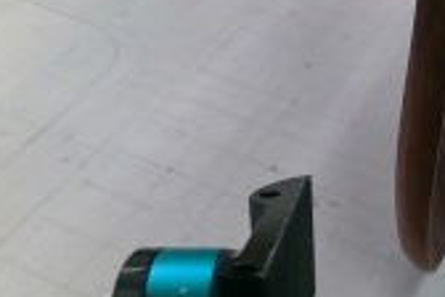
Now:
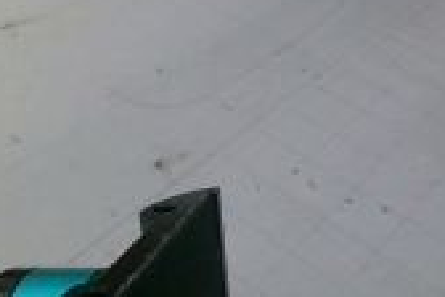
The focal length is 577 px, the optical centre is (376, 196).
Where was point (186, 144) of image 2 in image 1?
out of view
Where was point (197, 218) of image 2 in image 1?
on the gripper
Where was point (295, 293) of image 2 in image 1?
out of view
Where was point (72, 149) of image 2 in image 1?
out of view
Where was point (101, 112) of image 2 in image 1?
out of view
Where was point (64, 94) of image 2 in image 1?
out of view
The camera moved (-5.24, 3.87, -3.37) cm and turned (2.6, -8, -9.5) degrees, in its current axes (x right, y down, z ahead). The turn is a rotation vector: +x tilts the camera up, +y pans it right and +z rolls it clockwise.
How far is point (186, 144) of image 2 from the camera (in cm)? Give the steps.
Match in image 1: out of view, so can't triangulate
Depth: about 23.2 cm
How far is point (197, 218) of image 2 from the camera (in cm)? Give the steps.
Match in image 1: it moves with the camera, so can't triangulate
Depth: about 8.9 cm
